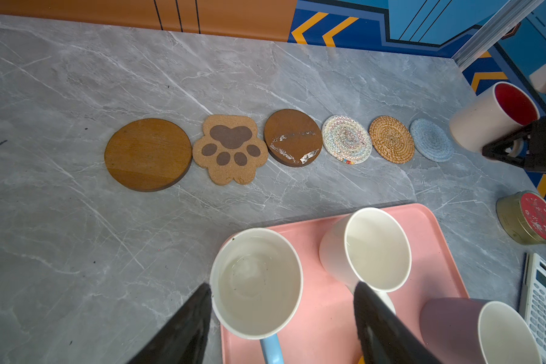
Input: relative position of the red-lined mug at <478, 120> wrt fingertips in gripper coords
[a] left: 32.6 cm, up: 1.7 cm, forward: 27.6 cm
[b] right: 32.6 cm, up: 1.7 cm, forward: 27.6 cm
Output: [b]
